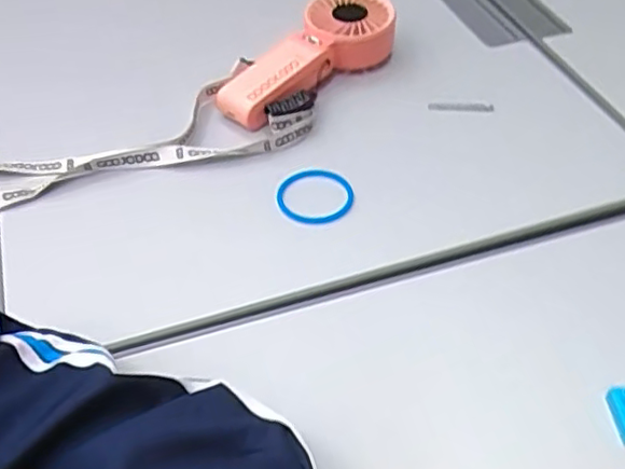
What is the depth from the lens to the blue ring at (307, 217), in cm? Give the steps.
Edges: (275, 197), (354, 197)
Real size across the view ≈ 5.9 cm
Size in the image = 354 - 275 = 79 px
Focal length ≈ 670 px
Depth = focal length × real size / size in the image = 670 × 5.9 / 79 = 50.0 cm
